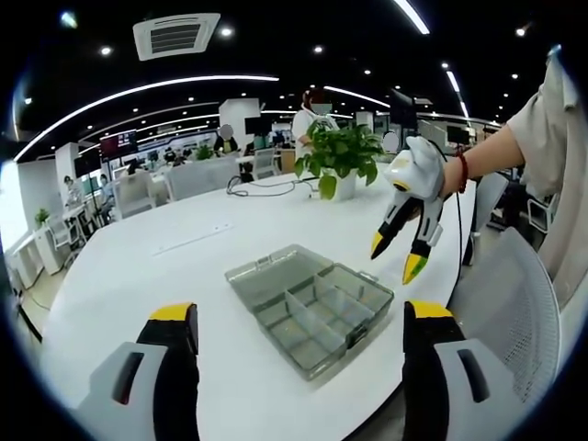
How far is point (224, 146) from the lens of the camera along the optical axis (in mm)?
3667

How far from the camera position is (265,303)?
0.816 ft

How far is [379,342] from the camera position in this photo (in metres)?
0.21

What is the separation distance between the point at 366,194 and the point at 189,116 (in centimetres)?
651.2

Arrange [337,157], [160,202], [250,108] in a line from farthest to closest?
1. [250,108]
2. [160,202]
3. [337,157]

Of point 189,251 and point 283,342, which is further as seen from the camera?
point 189,251

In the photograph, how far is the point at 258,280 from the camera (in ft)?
1.02

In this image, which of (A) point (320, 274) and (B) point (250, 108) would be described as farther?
(B) point (250, 108)

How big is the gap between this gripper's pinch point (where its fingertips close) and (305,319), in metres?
0.14

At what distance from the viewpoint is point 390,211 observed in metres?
0.30

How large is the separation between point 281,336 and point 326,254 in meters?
0.23

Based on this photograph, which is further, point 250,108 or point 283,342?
point 250,108

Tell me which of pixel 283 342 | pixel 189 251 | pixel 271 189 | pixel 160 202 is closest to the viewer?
pixel 283 342

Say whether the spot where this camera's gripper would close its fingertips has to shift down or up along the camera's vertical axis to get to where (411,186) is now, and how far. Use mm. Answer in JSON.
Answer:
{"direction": "up", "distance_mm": 102}

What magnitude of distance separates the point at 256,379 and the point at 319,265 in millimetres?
220

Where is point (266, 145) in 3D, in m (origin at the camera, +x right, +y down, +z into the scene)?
(-0.670, -1.554, 3.802)

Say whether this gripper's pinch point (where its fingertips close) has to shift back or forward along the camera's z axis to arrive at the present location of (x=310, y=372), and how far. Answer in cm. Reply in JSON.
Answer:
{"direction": "forward", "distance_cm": 3.6}

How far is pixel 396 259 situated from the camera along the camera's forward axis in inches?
14.83

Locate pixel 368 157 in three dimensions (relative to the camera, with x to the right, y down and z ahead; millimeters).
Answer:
(256, -229, 652)

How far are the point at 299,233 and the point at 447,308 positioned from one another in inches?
15.79

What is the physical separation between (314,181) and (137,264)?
3.106 feet

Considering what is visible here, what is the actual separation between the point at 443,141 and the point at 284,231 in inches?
231.71

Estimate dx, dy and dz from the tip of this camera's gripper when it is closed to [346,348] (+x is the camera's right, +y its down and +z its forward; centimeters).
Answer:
(5.4, 9.5, 7.4)

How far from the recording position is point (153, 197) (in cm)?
164.4

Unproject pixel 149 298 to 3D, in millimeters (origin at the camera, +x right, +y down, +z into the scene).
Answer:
(-305, 159, 283)

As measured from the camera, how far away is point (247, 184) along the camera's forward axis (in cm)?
117.5

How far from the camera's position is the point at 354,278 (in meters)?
0.29
